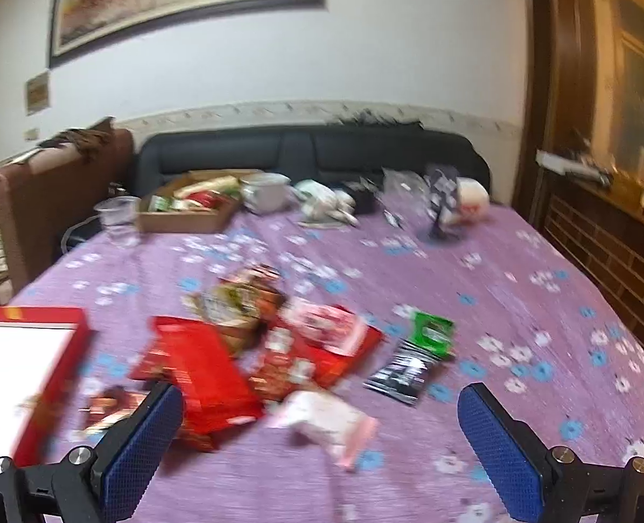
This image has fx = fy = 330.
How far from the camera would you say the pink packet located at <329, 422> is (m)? 0.239 meters.
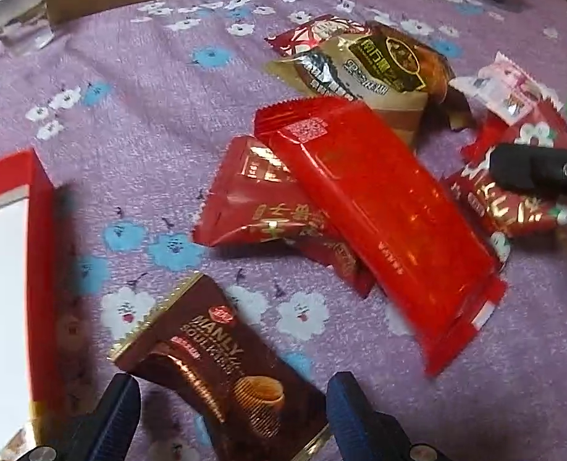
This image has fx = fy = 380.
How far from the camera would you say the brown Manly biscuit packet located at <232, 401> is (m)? 0.103 meters.
